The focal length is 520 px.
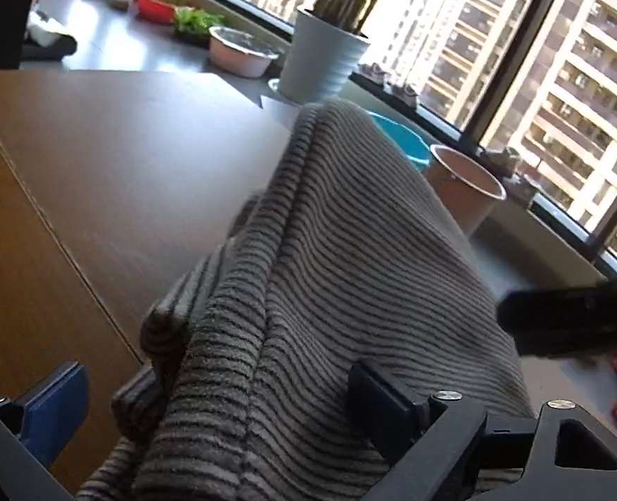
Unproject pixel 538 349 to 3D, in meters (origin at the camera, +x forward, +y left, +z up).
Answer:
(0.206, -0.099, -0.041)

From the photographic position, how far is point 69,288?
0.701ft

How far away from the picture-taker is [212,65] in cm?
228.7

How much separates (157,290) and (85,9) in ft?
8.82

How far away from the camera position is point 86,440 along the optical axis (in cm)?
16.3

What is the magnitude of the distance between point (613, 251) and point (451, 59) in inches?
40.48

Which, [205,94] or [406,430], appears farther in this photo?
[205,94]

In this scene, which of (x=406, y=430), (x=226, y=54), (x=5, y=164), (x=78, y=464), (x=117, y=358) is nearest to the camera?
(x=406, y=430)

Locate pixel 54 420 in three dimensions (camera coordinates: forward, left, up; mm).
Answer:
(105, 57, -40)

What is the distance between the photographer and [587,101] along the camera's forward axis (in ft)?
5.86

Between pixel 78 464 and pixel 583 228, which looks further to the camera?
pixel 583 228

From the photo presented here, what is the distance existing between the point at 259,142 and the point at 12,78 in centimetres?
20.6

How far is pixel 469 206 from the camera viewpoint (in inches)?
64.49

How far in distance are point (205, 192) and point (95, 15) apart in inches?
99.24

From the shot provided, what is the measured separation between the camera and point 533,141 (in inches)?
77.38

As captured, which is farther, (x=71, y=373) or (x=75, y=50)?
(x=75, y=50)

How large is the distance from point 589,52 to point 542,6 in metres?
0.26

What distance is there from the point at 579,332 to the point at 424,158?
1.80m

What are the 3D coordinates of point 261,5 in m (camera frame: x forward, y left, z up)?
(2.590, 0.212, 1.308)

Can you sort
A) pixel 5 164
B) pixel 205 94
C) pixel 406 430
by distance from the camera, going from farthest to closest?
1. pixel 205 94
2. pixel 5 164
3. pixel 406 430

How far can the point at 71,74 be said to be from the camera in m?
0.38

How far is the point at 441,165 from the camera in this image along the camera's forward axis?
1614 mm

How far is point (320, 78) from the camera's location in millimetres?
1976
